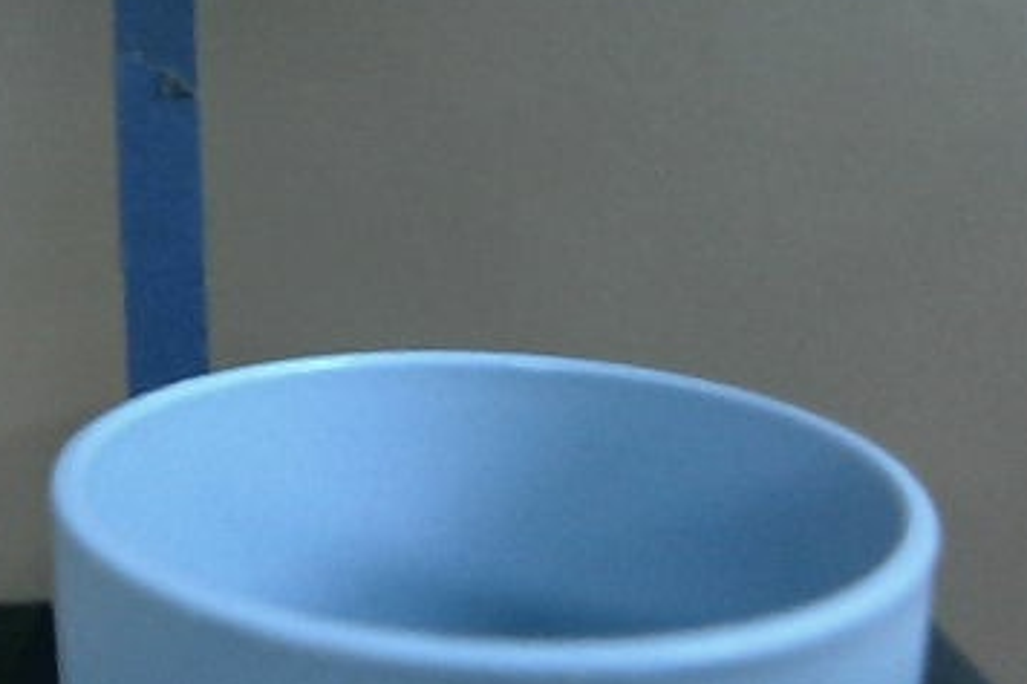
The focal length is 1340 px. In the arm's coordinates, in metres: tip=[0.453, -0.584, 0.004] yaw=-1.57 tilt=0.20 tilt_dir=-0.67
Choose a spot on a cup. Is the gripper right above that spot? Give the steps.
Cup: pixel (385, 595)
Going straight down, the gripper lands at: (437, 634)
Offset right in the image ~ -0.006 m
Offset up in the image ~ 0.005 m
Image right, in the arm's axes = (cos(yaw), sin(yaw)) = (cos(-1.57), sin(-1.57)) = (0.001, -1.000)
Image up, in the arm's axes = (-sin(yaw), cos(yaw)) = (1.000, 0.001)
Move = offset right * image right + offset up * image up = -0.006 * (0.001, -1.000) + 0.005 * (1.000, 0.001) = (0.005, 0.006) m
New position = tip + move = (0.453, -0.584) + (0.005, 0.006) = (0.458, -0.578) m
Length of the move = sqrt(0.005**2 + 0.006**2) = 0.008 m
Lined up (within 0.02 m)? 0.008 < 0.02, so yes
